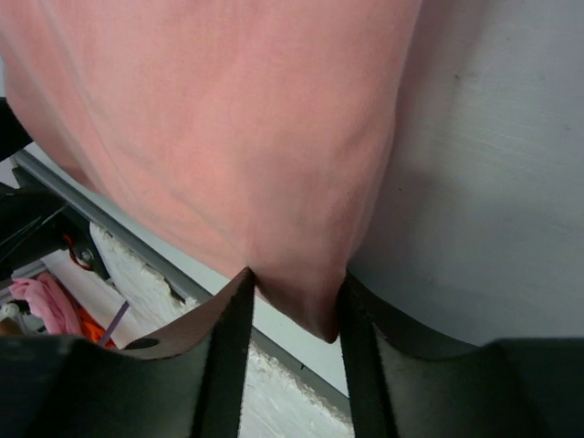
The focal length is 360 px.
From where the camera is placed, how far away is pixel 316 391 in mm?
202

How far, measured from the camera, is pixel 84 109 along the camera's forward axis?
0.485ft

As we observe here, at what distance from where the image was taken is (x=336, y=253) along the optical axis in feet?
0.37

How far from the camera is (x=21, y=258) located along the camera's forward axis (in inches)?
14.57

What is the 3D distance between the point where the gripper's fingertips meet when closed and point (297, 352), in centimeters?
7.7

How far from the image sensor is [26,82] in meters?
0.16

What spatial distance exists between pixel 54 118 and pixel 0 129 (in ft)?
0.36

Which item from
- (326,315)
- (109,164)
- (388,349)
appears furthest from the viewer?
(109,164)

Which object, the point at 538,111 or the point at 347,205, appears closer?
the point at 538,111

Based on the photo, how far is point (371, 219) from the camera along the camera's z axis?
12.5 centimetres

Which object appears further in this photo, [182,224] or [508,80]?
[182,224]

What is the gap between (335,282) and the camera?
0.12 metres

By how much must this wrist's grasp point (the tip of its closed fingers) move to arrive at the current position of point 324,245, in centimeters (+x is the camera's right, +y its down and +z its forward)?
(0.9, -1.2, -3.7)

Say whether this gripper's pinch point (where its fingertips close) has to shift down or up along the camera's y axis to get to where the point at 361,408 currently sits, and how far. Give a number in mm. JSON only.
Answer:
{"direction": "down", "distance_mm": 27}

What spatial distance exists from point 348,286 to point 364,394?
0.04 meters

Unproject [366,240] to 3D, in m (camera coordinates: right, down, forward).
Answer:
(0.024, 0.006, 0.131)

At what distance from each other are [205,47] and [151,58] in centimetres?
2.4

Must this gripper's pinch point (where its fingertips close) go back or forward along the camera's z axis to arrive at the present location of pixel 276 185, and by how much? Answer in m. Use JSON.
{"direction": "back", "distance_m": 0.037}

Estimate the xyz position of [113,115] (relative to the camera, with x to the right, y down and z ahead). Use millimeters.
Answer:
(-71, -42, 136)

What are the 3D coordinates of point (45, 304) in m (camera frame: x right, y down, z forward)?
(-0.438, 0.137, 0.610)

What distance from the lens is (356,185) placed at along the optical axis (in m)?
0.10

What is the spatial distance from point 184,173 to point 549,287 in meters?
0.12

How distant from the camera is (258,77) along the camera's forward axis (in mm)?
98

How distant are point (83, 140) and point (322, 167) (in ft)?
0.39

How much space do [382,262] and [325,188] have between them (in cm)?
4.3

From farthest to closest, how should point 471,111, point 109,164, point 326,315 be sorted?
point 109,164 → point 326,315 → point 471,111

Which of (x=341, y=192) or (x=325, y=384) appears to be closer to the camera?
(x=341, y=192)
